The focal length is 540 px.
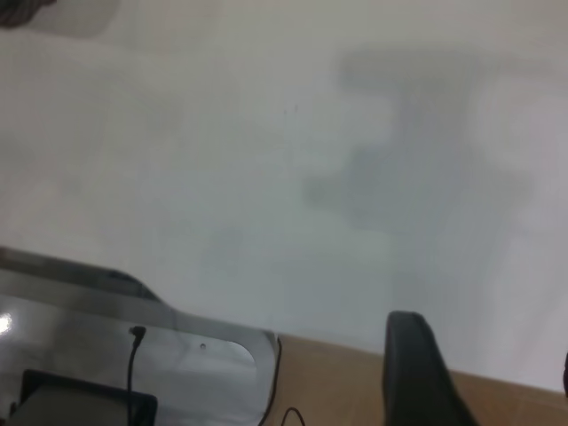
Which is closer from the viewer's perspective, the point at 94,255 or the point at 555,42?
the point at 555,42

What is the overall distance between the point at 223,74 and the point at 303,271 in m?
0.159

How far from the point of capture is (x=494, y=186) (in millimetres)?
397

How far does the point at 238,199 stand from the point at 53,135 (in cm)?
14.4

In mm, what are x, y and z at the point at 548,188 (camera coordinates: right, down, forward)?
(195, -21, 395)

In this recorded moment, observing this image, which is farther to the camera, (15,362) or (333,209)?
(15,362)

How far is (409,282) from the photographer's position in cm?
41.7

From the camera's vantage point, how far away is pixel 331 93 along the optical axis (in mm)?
387

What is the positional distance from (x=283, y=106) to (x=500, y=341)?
0.809 ft

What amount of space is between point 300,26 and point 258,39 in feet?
0.100

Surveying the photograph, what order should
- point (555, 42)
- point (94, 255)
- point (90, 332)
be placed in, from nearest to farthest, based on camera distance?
point (555, 42)
point (94, 255)
point (90, 332)

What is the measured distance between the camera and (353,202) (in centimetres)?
40.4

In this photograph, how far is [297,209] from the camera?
16.05 inches

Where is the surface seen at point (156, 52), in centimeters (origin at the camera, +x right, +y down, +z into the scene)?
(-8.7, -11.7, 38.6)

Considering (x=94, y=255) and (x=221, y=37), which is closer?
(x=221, y=37)

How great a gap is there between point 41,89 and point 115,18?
0.250ft

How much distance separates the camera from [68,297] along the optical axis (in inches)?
32.56

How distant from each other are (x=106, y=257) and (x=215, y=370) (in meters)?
0.470

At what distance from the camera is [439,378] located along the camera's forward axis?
0.096 m

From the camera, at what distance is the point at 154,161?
405 mm

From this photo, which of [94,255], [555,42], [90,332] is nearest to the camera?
[555,42]

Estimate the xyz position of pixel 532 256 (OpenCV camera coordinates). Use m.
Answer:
(0.189, 0.030, 0.407)

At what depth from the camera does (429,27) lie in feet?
1.223
